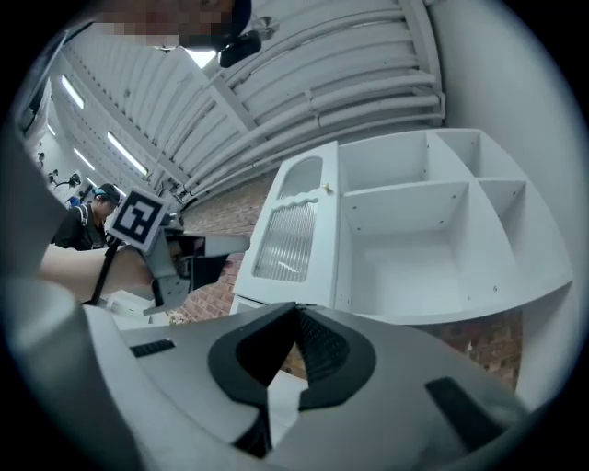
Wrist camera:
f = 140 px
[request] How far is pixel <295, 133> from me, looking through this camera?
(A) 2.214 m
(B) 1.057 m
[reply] (B) 1.057 m
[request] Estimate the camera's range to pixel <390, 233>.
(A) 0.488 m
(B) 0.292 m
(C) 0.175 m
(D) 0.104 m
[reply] (A) 0.488 m
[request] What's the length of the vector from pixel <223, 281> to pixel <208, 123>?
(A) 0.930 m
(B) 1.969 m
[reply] (B) 1.969 m
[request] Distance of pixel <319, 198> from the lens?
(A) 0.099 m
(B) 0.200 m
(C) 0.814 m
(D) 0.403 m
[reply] (D) 0.403 m
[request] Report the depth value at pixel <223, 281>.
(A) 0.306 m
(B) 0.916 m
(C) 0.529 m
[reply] (B) 0.916 m
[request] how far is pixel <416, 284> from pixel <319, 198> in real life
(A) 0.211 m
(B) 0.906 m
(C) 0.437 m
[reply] (C) 0.437 m
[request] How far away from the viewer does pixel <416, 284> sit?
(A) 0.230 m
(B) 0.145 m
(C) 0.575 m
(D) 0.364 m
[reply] (D) 0.364 m
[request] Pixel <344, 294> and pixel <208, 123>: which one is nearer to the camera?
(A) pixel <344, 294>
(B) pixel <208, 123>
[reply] (A) pixel <344, 294>
